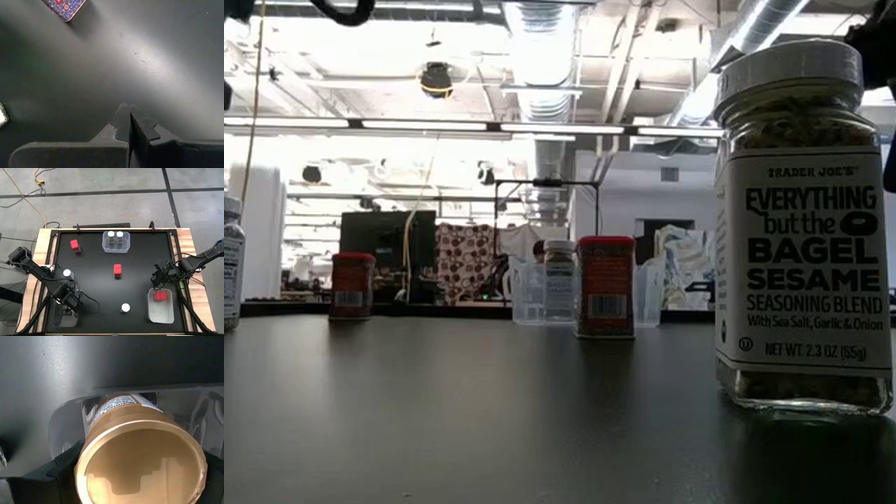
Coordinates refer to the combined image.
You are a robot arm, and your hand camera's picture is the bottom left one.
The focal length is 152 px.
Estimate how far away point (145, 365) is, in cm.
16.7
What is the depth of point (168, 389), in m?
0.176
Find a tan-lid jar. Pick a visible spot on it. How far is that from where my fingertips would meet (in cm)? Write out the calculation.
Where the fingertips would meet: at (130, 448), depth: about 11.0 cm
Tan-lid jar: at (140, 460), depth: about 7.1 cm
Ahead = object depth - fingertip depth = 7.1 - 11.0 = -3.9 cm
Right of the fingertips: about 0.1 cm
Down from the fingertips: about -0.1 cm
Total distance = sqrt(ahead^2 + right^2 + down^2) = sqrt((-3.9)^2 + 0.1^2 + (-0.1)^2) = 3.9 cm
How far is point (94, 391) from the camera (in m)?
0.172
